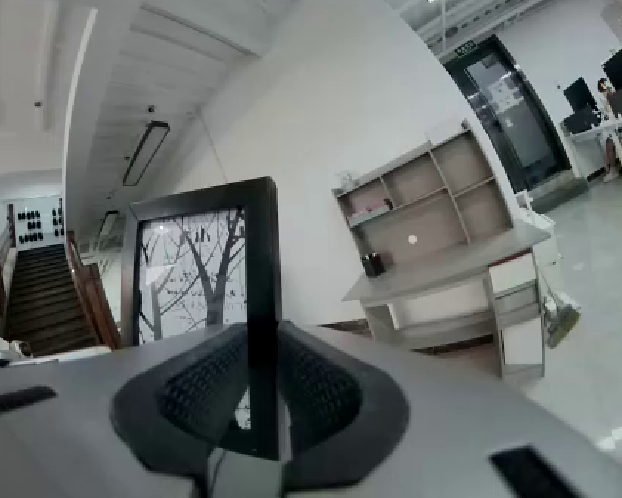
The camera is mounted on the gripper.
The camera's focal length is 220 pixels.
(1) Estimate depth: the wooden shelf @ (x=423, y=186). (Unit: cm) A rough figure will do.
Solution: 130 cm
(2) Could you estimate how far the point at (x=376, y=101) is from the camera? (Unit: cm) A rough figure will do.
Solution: 126 cm
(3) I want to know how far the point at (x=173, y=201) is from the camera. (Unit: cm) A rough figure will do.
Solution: 12 cm
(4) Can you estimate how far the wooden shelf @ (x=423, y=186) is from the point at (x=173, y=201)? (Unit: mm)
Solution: 1448 mm
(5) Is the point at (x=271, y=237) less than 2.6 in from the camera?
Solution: no
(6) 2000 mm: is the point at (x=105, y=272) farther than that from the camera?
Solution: yes
